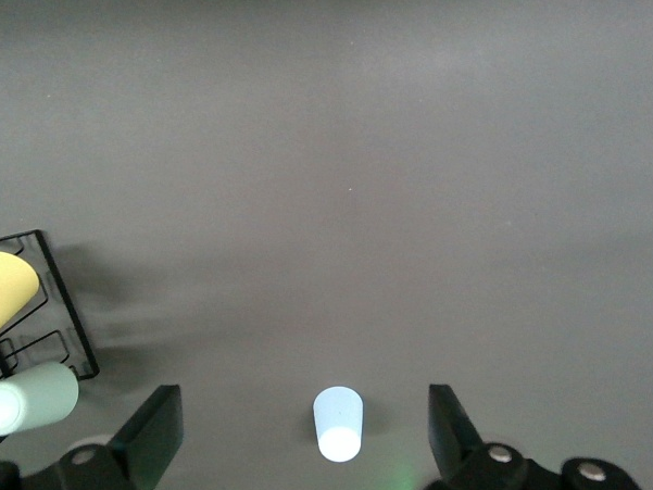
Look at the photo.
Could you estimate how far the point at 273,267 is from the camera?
Approx. 57.4 cm.

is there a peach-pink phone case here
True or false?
False.

